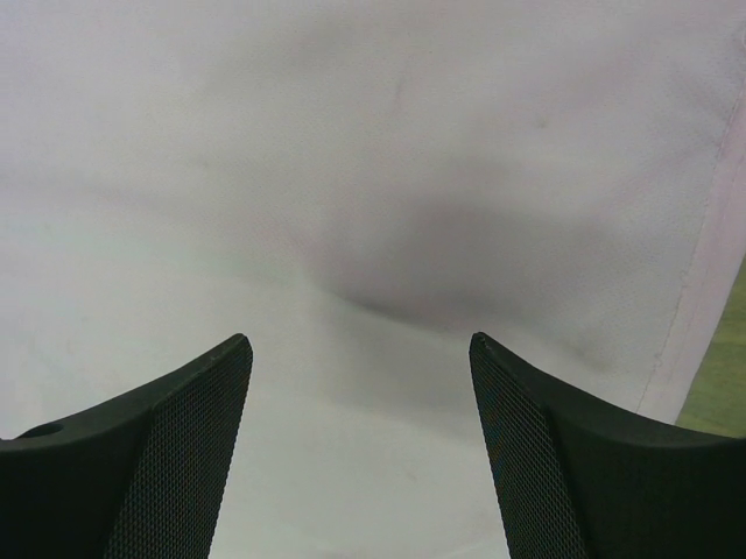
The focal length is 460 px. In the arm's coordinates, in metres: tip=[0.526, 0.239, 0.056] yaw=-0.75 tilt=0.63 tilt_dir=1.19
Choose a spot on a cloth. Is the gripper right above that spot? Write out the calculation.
Cloth: pixel (364, 183)
Where the gripper would land: (382, 308)
Offset right in the image ≈ -0.005 m
Offset up in the image ≈ 0.048 m
Image right, in the arm's axes = (cos(yaw), sin(yaw)) = (cos(-0.75), sin(-0.75)) = (0.732, -0.682)
Image up, in the arm's axes = (-sin(yaw), cos(yaw)) = (0.682, 0.732)
Move = offset right · image right + offset up · image up = -0.005 · (0.732, -0.682) + 0.048 · (0.682, 0.732) = (0.029, 0.039) m
New position = tip + move = (0.526, 0.239) + (0.029, 0.039) = (0.555, 0.278) m
Distance to move = √(0.029² + 0.039²) = 0.049 m
Lined up (within 0.02 m)? 0.049 ≥ 0.02, so no
